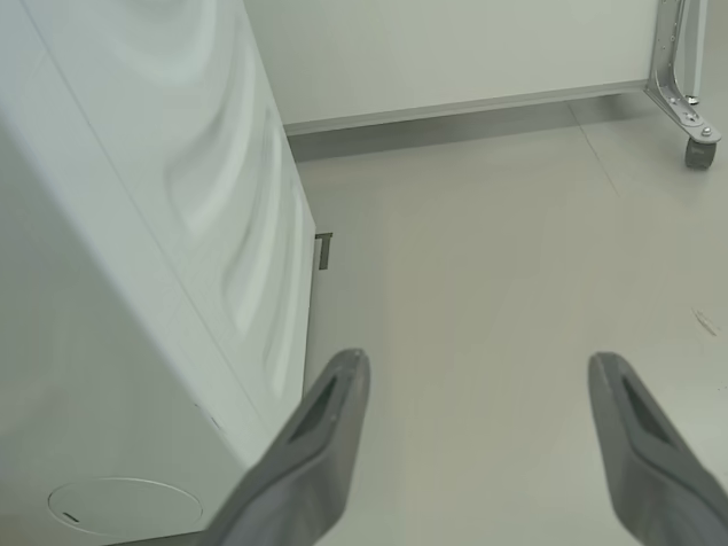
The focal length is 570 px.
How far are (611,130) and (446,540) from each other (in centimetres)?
73.3

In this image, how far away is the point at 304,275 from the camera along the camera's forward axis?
686 mm

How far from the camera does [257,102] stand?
23.48 inches

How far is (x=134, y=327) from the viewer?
1.046 ft

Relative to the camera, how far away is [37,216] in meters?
0.271

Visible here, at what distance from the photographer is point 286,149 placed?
695 millimetres

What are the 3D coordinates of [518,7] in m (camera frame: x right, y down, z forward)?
(0.220, -0.375, 0.803)

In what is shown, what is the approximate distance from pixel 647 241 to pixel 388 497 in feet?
1.520

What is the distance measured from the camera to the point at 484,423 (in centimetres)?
53.5

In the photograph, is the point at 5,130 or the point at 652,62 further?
the point at 652,62

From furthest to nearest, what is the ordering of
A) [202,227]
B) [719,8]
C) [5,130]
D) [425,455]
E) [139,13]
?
[719,8]
[425,455]
[202,227]
[139,13]
[5,130]

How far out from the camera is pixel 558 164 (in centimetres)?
86.0

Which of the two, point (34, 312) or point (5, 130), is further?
point (34, 312)

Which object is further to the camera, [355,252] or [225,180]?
[355,252]

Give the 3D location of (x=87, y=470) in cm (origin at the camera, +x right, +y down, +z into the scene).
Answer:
(-18.6, 13.6, 40.9)

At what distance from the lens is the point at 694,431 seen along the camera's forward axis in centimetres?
48.1

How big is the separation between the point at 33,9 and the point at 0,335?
0.159 meters

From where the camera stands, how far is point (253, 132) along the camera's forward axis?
56.1cm

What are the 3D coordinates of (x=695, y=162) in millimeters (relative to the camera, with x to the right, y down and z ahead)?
(489, -166, 787)

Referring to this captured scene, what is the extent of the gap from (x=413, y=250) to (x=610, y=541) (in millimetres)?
437

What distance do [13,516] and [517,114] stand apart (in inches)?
35.35

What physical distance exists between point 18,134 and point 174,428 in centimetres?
20.4

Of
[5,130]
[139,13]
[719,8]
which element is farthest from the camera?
[719,8]
